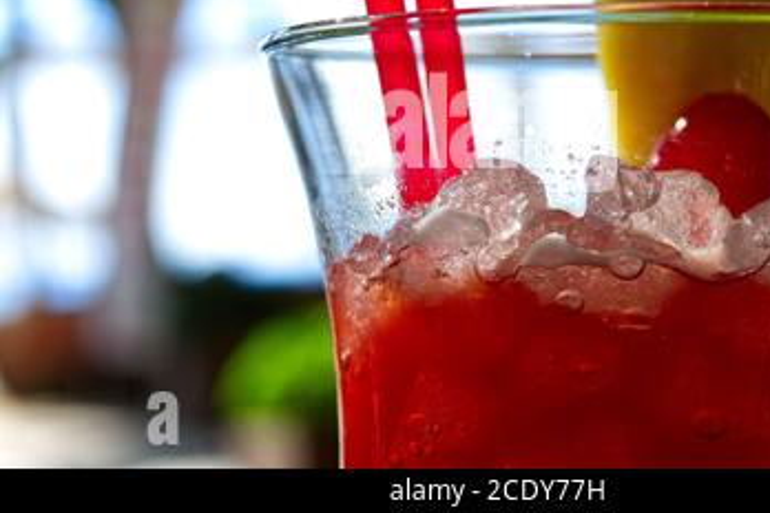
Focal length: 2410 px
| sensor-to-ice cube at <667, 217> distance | 26.5 cm. |
